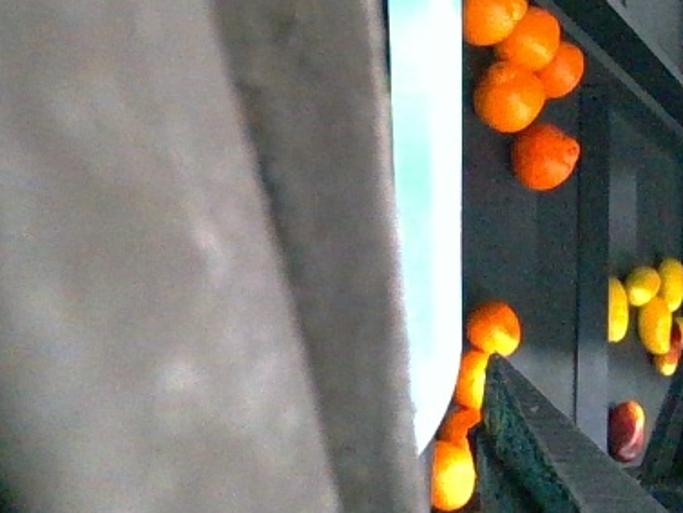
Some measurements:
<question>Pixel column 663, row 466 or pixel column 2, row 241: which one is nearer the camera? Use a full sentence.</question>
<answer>Pixel column 663, row 466 and pixel column 2, row 241 differ in depth, and the closer of them is pixel column 2, row 241.</answer>
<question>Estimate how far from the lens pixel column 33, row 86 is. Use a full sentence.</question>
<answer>Measured from the camera, pixel column 33, row 86 is 6.6 cm away.</answer>
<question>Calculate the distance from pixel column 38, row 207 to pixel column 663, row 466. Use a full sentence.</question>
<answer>Pixel column 38, row 207 and pixel column 663, row 466 sit about 21.5 cm from each other.</answer>
